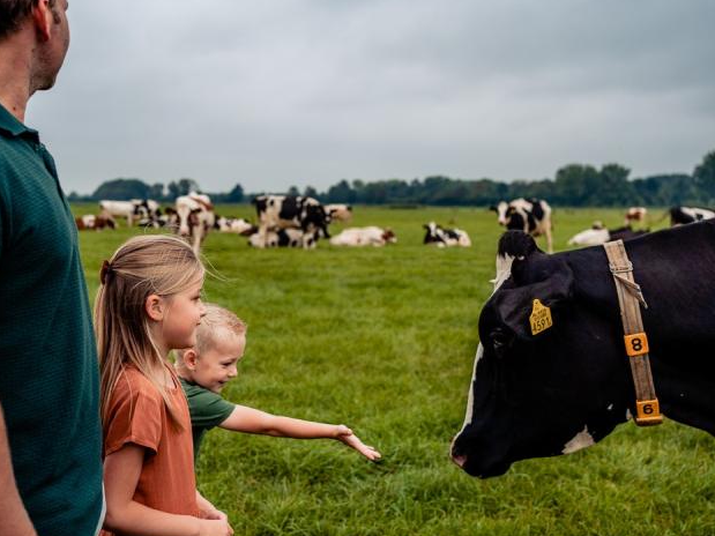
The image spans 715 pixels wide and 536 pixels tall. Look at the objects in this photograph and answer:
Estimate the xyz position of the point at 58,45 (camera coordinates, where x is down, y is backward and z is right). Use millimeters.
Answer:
(-504, -1578, -679)

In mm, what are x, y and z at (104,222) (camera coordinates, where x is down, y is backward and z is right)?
(-2550, -39074, -14156)

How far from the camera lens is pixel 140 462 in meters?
2.00

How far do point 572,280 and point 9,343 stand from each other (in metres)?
1.77

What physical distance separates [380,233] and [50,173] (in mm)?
26561

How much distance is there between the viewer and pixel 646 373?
8.07ft

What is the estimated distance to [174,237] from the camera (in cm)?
238

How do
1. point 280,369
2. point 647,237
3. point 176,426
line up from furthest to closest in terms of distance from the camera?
point 280,369
point 647,237
point 176,426

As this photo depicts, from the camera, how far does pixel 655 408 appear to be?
2.47 metres

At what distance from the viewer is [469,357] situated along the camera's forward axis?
25.0ft

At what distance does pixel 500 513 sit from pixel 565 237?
30027 mm

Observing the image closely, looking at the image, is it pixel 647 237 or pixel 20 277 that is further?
pixel 647 237

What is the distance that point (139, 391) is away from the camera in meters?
2.03

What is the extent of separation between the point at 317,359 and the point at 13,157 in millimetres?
6166

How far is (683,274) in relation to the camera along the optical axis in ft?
8.35

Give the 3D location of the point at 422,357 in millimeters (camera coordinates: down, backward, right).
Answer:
(950, -7555, 684)

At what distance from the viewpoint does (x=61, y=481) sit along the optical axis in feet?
5.15

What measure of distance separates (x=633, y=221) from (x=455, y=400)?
40671mm

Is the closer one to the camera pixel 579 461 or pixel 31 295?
pixel 31 295

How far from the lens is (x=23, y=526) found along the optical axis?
136 centimetres

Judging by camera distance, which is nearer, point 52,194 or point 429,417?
point 52,194

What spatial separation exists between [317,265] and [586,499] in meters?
13.4

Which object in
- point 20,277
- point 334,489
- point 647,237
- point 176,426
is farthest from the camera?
point 334,489
